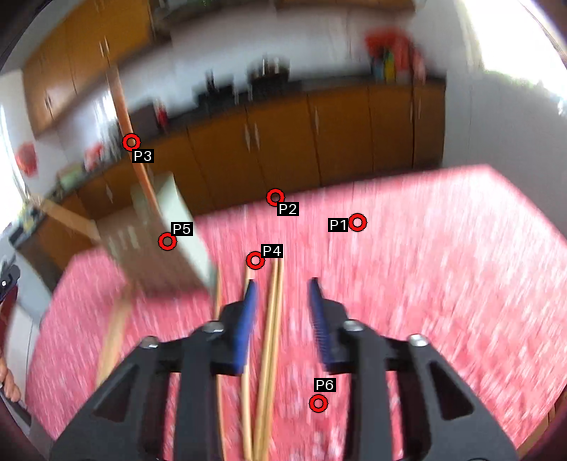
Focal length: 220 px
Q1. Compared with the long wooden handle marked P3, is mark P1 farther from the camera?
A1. Yep.

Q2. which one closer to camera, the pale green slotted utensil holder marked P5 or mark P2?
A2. The pale green slotted utensil holder marked P5.

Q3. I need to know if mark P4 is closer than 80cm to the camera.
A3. Yep.

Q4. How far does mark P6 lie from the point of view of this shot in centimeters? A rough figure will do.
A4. Approx. 15cm.

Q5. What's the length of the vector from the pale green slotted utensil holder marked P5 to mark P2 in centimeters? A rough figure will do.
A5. Approx. 135cm.

